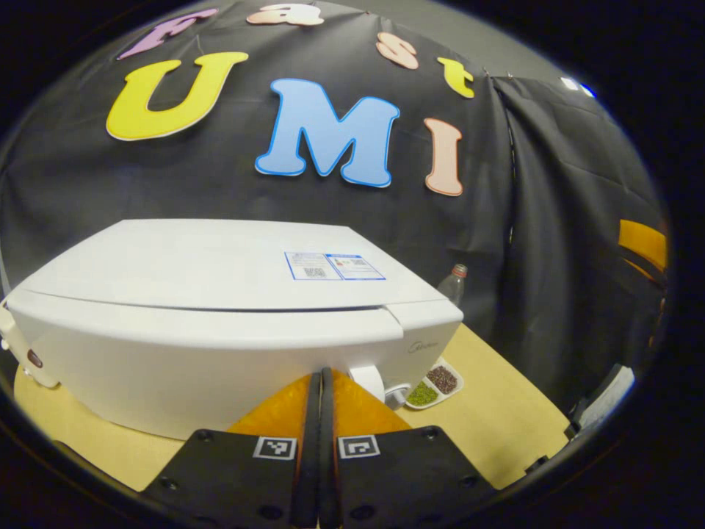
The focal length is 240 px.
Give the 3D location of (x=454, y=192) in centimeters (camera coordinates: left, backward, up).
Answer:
(-34.8, -70.4, 26.9)

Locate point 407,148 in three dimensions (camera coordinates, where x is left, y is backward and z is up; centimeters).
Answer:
(-17.1, -59.3, 37.6)

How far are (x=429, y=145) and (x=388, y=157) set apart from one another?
179 mm

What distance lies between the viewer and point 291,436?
0.068 m

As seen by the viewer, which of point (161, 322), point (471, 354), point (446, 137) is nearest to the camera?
point (161, 322)

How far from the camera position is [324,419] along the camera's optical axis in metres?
0.082

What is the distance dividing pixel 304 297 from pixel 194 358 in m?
0.091

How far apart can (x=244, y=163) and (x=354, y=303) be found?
17.55 inches

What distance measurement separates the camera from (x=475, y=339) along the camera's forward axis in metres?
0.583

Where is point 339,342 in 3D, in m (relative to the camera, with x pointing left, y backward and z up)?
(0.007, -0.135, -0.054)

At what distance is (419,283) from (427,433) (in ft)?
0.586

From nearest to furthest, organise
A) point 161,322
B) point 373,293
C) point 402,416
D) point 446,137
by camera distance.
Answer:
point 161,322 < point 373,293 < point 402,416 < point 446,137

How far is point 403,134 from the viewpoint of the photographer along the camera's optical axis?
0.571m

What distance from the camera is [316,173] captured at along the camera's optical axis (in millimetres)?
514

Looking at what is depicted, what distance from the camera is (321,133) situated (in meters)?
0.481

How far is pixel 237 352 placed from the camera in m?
0.111

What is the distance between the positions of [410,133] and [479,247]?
50.5 centimetres

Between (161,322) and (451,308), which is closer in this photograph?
(161,322)

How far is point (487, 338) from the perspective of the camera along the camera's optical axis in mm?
874

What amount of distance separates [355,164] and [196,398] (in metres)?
0.601

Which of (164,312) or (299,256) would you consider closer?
(164,312)

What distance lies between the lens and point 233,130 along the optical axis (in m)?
0.384

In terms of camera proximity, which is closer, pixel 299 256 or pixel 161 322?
pixel 161 322
